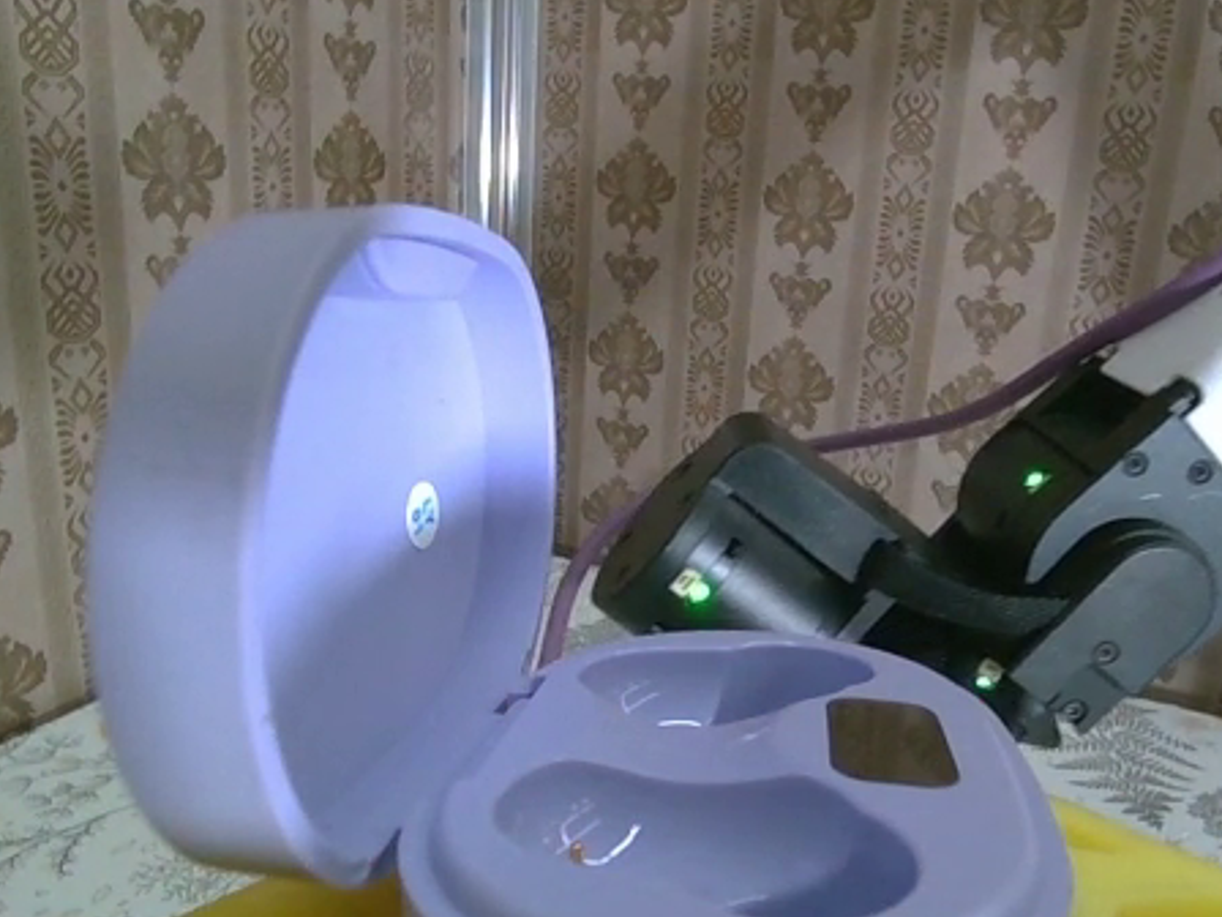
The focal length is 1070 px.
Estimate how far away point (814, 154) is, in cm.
76.5
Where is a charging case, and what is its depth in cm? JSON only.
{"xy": [726, 874], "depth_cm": 6.5}
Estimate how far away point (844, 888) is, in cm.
6.3
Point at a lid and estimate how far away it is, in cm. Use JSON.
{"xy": [320, 544], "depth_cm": 7.2}
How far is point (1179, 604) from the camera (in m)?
0.263
